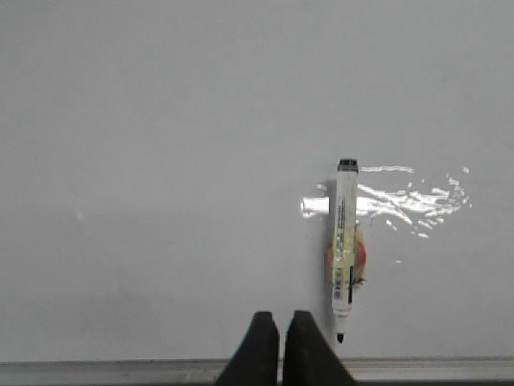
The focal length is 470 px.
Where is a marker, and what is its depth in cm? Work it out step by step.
Position in the image: (343, 242)
Endpoints: (341, 342), (346, 160)
Apparent size = sqrt((346 - 341)**2 + (342 - 160)**2) = 182 px
Physical size ~ 13.4 cm
Depth = focal length * physical size / apparent size = 470 * 13.4 / 182 = 34.6 cm
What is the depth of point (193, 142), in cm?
36.7
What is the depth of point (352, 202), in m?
0.34
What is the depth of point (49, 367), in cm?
35.7
